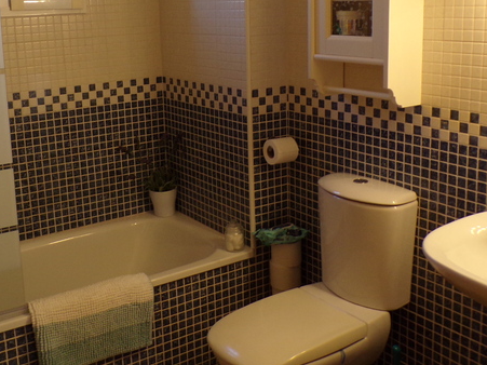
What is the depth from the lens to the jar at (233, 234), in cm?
265.2
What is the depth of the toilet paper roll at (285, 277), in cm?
243.1
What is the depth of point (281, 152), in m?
2.51
